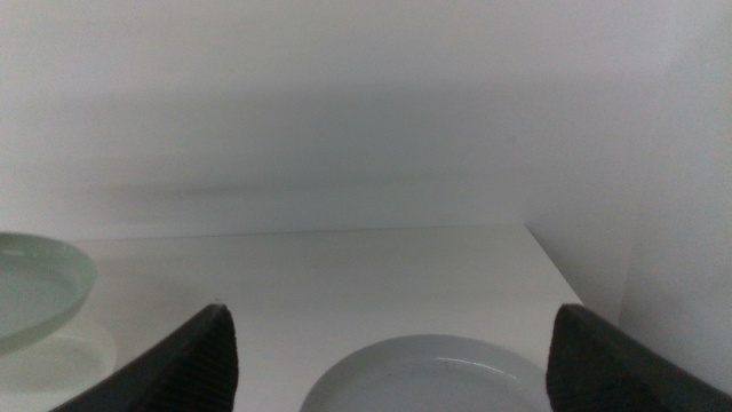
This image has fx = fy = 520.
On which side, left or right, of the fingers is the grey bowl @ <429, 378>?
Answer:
right
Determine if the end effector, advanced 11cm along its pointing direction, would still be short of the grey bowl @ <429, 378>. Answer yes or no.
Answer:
yes
